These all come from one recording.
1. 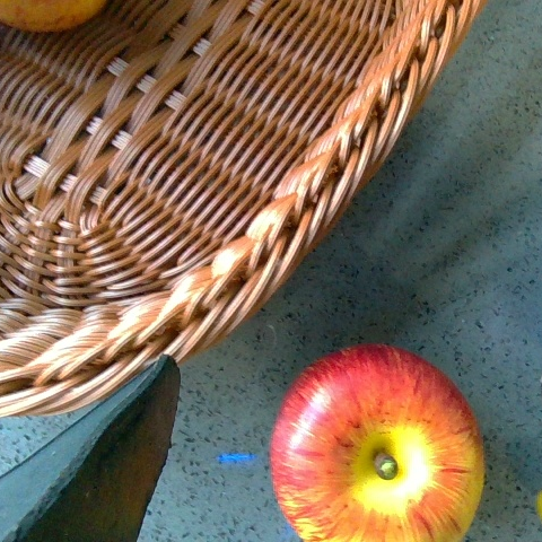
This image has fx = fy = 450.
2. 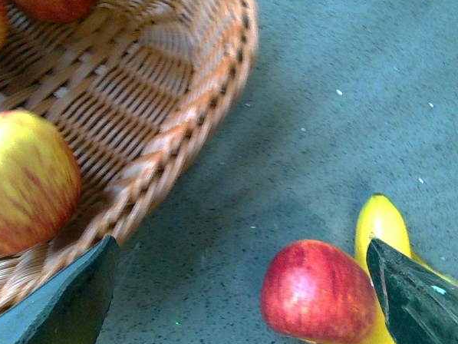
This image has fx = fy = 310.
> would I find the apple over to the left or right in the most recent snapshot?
Left.
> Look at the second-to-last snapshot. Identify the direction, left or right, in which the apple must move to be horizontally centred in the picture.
Left.
